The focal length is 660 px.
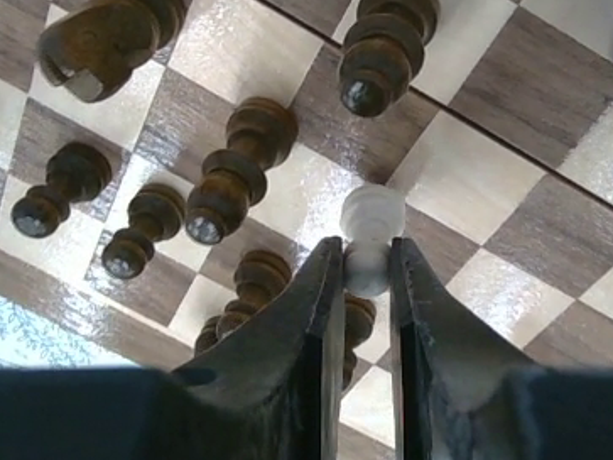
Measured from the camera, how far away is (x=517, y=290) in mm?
178

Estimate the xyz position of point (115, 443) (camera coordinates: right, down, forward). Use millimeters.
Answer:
(-9, 10, 33)

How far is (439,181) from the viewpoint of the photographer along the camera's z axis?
163mm

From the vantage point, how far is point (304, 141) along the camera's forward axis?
0.166 m

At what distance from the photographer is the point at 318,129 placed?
16.2 centimetres

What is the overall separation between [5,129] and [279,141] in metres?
0.082

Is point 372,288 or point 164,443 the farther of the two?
point 372,288

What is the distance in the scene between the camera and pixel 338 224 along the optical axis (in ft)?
0.589

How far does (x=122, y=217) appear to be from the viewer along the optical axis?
198 millimetres

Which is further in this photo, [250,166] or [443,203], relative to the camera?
[443,203]

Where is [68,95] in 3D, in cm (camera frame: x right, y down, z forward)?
(-6.2, -3.5, 17.6)

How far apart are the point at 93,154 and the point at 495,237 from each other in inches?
4.32

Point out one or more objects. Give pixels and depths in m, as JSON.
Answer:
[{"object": "pale pawn", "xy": [374, 215], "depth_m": 0.158}]

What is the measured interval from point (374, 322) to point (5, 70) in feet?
0.399

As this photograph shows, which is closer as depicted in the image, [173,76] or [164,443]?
[164,443]

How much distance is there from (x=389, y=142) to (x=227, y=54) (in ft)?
0.145

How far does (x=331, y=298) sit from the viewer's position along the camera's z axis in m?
0.109

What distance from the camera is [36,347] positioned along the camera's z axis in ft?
0.959
